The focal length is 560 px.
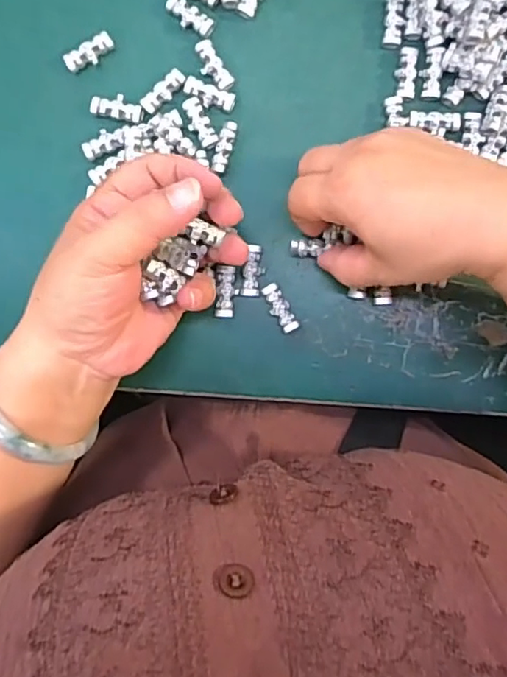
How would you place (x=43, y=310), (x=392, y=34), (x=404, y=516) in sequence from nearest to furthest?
(x=404, y=516) → (x=43, y=310) → (x=392, y=34)

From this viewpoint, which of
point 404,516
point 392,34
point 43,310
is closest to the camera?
point 404,516

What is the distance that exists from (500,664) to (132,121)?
310 millimetres

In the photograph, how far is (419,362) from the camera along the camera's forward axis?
32.9 centimetres

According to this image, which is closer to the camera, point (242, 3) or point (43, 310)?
point (43, 310)

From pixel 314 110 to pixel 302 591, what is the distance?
0.256 m

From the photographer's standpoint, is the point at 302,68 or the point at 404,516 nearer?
the point at 404,516

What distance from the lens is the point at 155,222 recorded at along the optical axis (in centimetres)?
23.5

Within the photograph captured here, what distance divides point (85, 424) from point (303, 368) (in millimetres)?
124

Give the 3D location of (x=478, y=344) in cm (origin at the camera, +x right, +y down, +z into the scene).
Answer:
(13.4, 0.3, 32.8)

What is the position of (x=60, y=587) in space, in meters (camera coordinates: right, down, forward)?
(-0.070, 0.090, 0.213)

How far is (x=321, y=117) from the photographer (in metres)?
0.324

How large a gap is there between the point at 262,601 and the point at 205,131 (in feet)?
0.810

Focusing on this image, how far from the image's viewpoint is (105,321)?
249mm

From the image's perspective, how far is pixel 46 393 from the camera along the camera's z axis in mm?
264

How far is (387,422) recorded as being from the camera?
0.347m

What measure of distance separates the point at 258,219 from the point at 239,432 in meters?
0.125

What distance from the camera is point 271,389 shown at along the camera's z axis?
1.084 feet

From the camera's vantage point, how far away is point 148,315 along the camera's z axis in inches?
11.12

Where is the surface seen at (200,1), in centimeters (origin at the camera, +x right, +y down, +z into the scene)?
(-3.1, -19.9, 32.1)

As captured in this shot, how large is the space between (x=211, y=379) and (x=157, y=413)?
0.178 ft

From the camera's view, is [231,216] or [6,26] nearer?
[231,216]

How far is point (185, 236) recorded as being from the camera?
282 millimetres
